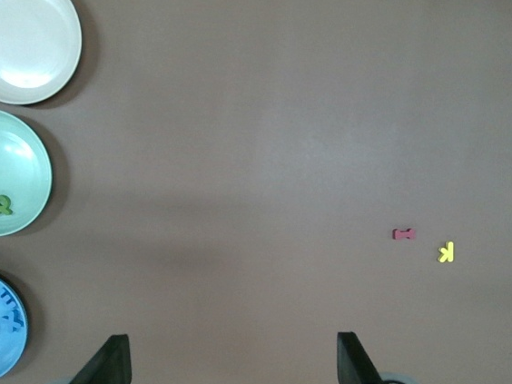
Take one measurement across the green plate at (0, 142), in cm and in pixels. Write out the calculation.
Real size ≈ 18.6 cm
Edges: (9, 114), (9, 233)
Size in the image = 233 - 114 = 119 px
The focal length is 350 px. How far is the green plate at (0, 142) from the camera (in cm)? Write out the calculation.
Depth = focal length · real size / size in the image = 350 · 18.6 / 119 = 54.7 cm
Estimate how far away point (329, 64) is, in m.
0.55
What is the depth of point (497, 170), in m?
0.57
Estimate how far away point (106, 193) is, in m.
0.57
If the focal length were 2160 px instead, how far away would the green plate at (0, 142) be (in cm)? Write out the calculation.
Depth = focal length · real size / size in the image = 2160 · 18.6 / 119 = 337.6 cm
